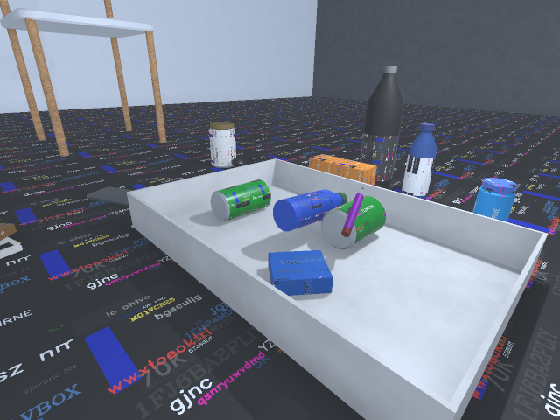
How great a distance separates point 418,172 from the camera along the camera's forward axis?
77.0 centimetres

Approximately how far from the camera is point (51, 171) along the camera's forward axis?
38.52 inches

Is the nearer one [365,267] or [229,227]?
[365,267]

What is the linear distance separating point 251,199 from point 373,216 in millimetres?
251

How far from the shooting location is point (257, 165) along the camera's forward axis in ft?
2.702

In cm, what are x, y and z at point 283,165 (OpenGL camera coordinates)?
(1.1, 11.9, -84.7)

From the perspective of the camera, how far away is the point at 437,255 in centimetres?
55.3

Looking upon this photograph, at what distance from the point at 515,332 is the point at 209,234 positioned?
19.46 inches

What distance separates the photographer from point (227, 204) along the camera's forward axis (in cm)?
62.9

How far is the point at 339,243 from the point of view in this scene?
22.01 inches

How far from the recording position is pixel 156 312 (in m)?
0.415

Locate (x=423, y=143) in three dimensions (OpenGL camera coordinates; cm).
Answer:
(34.0, 15.7, -75.0)

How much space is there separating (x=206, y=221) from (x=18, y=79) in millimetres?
2452

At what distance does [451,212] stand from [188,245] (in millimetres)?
459

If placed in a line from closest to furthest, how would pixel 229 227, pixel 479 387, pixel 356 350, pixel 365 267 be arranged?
pixel 356 350, pixel 479 387, pixel 365 267, pixel 229 227

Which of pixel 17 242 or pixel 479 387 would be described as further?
pixel 17 242

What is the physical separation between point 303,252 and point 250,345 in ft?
0.578

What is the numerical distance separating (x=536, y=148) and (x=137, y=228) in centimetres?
167.9

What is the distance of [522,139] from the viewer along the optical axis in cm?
162.1

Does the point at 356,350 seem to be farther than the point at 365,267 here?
No

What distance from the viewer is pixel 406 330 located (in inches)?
15.37

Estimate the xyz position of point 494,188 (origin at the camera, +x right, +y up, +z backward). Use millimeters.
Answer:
(426, 43, -627)

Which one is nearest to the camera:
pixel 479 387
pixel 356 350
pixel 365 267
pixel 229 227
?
pixel 356 350
